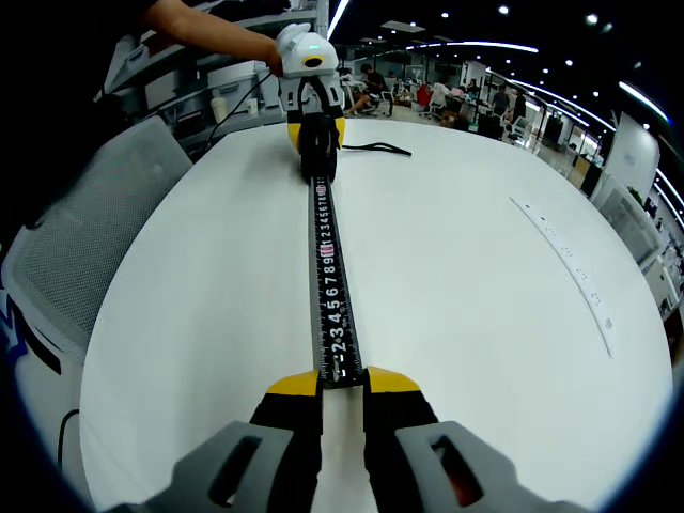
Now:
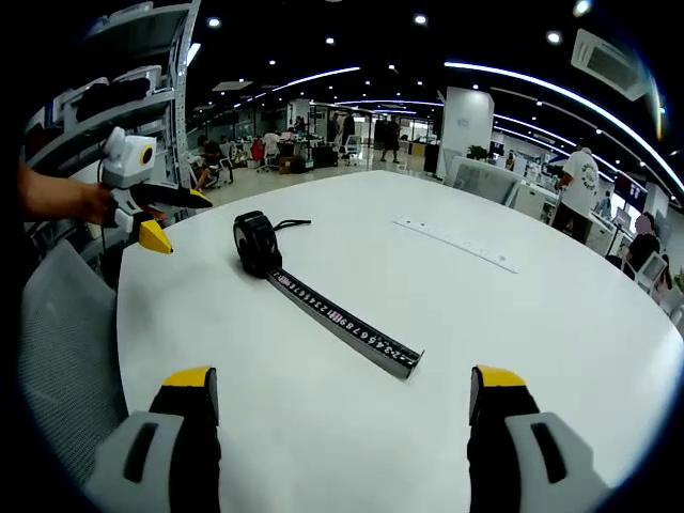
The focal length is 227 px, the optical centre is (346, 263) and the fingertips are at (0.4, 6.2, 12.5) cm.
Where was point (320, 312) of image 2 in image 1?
[317, 236]
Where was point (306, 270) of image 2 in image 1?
[366, 196]
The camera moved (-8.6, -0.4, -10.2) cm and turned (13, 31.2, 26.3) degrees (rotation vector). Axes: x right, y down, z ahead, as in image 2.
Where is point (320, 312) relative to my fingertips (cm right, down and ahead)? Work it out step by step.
In image 1: (317, 236)
Lens distortion: small
With the camera's turn undone = (317, 236) rotated by (-13, -31.2, -26.3) degrees = (170, 341)
Disparity in x = 170 − 320 = -150 px
Pixels from centre = 170 − 346 = -176 px
Depth = (focal length × move right − pixels from centre × move ahead) ÷ disparity = (227 × (-8.6) − (-176) × (-10.2)) ÷ (-150) = (-1952.2 − 1795.2) ÷ (-150) = -3747.4 ÷ (-150) = 25.0 cm
Right of the camera = (x − centre x) × depth ÷ focal length = (320 − 346) × 25.0 ÷ 227 = -2.9 cm
Down from the camera = (y − centre y) × depth ÷ focal length = (312 − 263) × 25.0 ÷ 227 = 5.4 cm
Offset = (right, down, depth) − fingertips = (-2.9, 5.4, 25.0) − (0.4, 6.2, 12.5) = (-3.3, -0.8, 12.5) cm
Is that point where the fingertips would close? no
